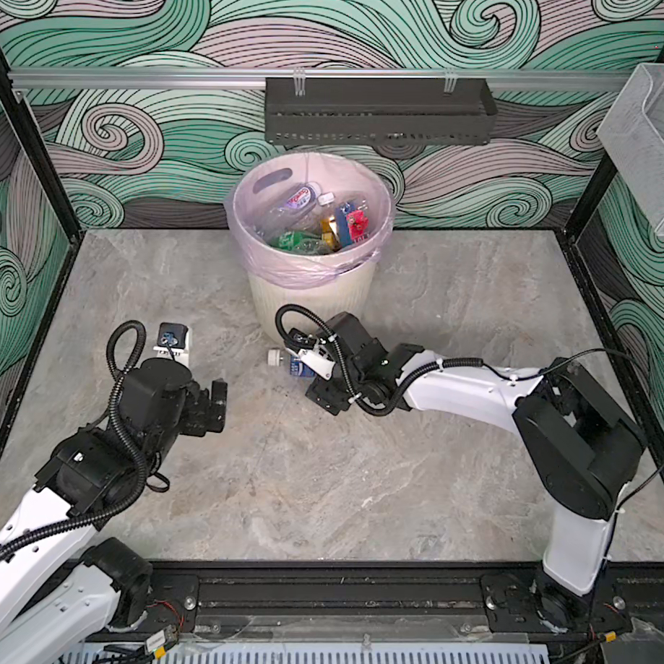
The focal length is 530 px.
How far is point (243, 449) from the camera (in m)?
0.902
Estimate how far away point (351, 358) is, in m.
0.723
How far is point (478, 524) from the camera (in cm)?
82.3
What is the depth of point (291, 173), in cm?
97.1
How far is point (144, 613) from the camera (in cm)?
73.2
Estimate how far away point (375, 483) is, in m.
0.864
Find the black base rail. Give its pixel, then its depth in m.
(176, 601), 0.745 m
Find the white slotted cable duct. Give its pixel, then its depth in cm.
(479, 661), 70.9 cm
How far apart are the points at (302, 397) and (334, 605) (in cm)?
32.7
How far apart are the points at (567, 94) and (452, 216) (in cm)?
35.0
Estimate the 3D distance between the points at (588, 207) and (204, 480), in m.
1.008
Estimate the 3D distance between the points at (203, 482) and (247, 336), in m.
0.292
